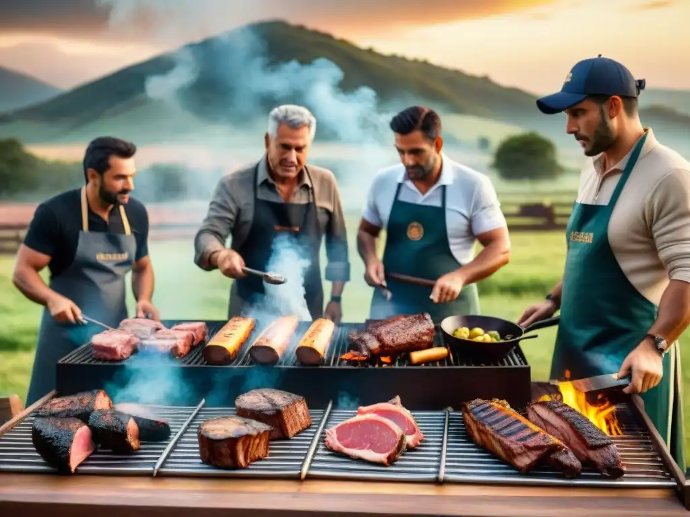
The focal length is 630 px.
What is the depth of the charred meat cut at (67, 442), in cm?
295.5
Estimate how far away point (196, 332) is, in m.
4.176
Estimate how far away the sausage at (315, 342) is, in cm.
369.5
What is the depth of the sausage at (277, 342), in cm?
376.1
